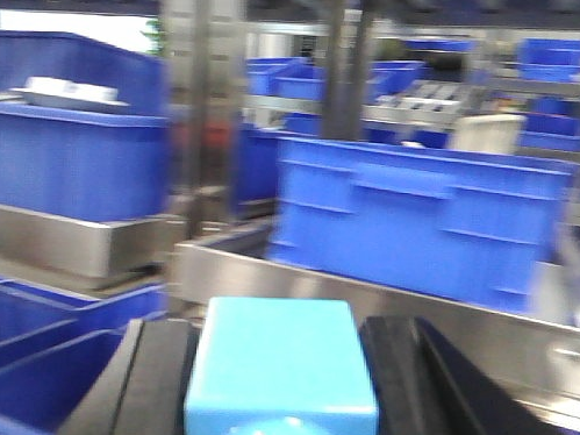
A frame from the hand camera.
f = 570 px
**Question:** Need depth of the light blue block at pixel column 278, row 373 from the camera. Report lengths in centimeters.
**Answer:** 9.7 cm

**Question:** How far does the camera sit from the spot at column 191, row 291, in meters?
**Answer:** 0.736 m

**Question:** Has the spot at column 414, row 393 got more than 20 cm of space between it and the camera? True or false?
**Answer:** false

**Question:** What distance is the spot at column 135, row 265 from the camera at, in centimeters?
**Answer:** 83.2 cm

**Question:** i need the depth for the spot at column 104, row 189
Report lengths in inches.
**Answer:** 31.1 in

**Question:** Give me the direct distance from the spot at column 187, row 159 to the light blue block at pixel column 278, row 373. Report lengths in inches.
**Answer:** 28.7 in

